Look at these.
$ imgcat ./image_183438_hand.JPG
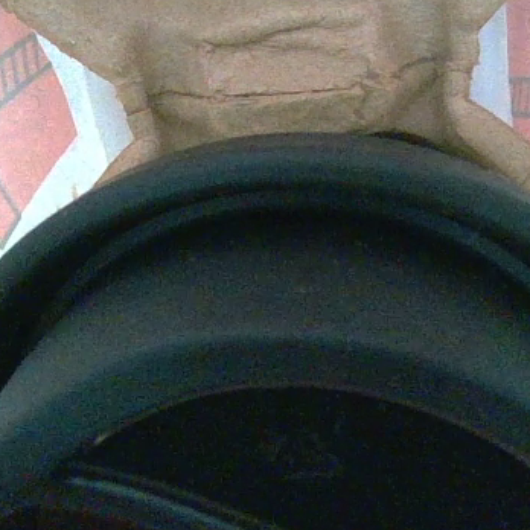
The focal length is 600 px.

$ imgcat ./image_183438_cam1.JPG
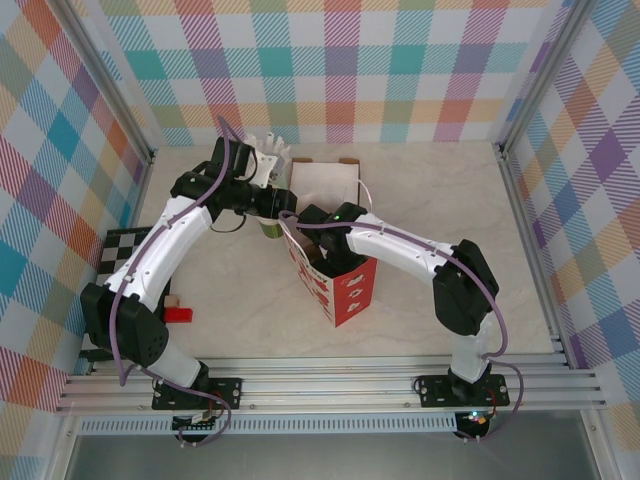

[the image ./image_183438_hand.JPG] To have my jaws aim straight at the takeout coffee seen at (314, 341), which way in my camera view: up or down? Up
